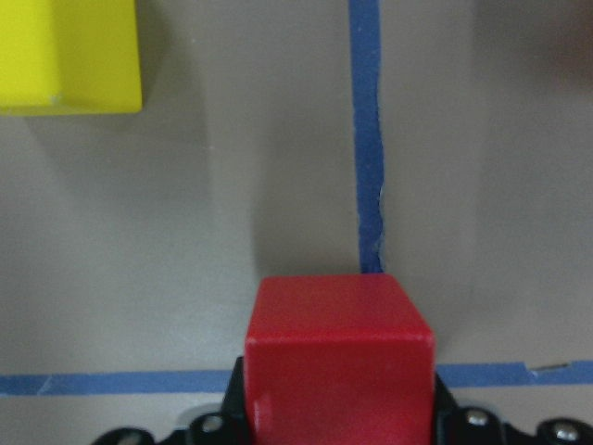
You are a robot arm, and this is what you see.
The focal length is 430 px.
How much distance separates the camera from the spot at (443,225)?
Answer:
Its depth is about 15.2 centimetres.
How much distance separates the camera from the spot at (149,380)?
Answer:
Its depth is about 17.6 centimetres.
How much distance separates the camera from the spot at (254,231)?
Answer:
Its depth is about 15.9 centimetres.
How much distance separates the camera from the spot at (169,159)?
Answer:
Its depth is about 15.6 centimetres.
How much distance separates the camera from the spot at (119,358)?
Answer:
Its depth is about 17.5 centimetres.
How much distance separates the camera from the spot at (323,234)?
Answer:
Its depth is about 15.7 centimetres.
